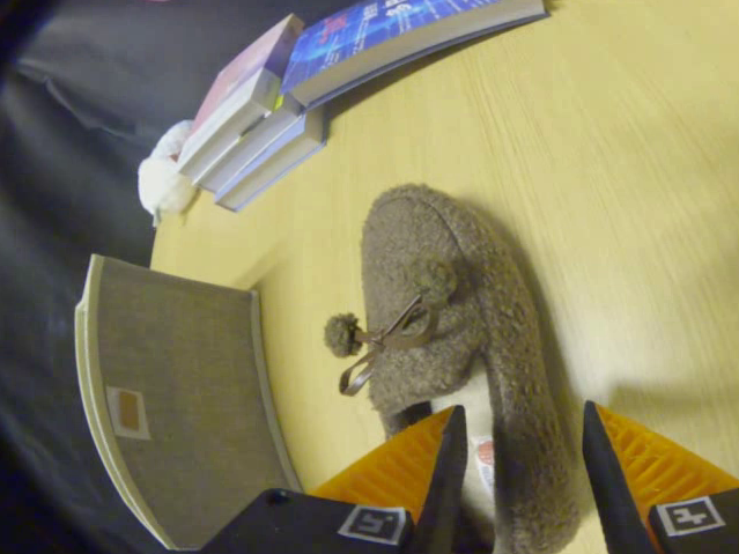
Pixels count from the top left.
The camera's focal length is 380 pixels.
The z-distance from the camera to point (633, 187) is 17cm.
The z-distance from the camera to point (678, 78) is 16cm.
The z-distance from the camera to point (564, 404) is 17cm.
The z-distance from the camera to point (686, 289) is 14cm.
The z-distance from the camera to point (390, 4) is 32cm.
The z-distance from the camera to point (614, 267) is 17cm.
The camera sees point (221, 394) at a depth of 29cm.
